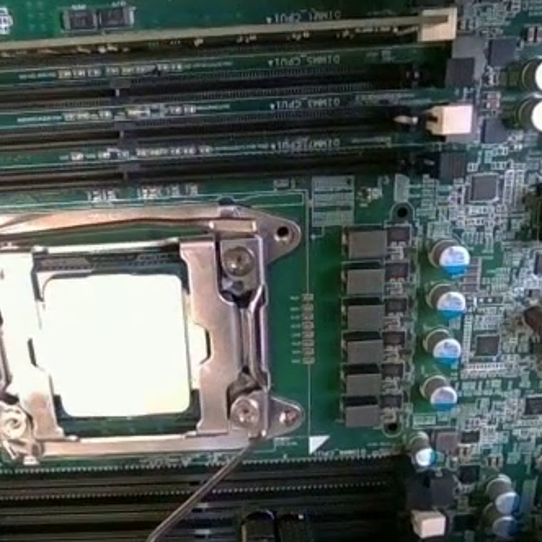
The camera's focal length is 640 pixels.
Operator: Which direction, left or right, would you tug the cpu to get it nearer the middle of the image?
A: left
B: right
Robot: B
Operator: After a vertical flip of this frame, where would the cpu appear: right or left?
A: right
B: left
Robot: B
